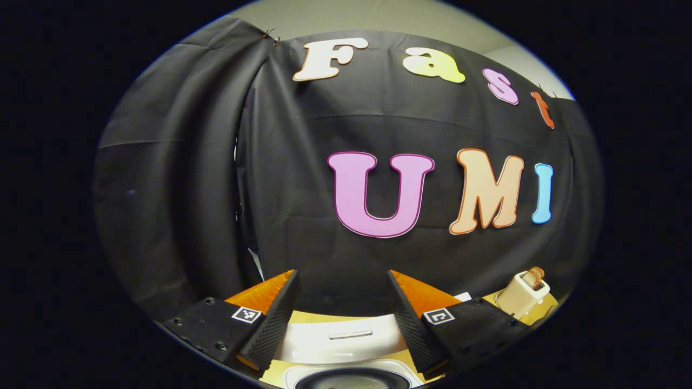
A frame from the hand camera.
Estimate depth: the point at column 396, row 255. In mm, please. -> Seen from the camera, the point at column 396, row 255 lies at a depth of 497 mm.
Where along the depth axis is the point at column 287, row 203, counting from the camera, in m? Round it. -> Seen from the camera, the point at column 287, row 203 lies at a depth of 0.49 m.
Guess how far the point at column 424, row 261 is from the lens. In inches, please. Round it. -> The distance from the camera to the point at column 424, row 261 is 19 in.
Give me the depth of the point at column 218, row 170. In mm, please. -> The depth of the point at column 218, row 170 is 380 mm.
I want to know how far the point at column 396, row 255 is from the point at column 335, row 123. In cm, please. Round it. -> The segment joining the point at column 396, row 255 and the point at column 335, row 123 has a length of 49 cm.
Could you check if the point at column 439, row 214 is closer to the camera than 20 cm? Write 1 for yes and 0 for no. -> 0
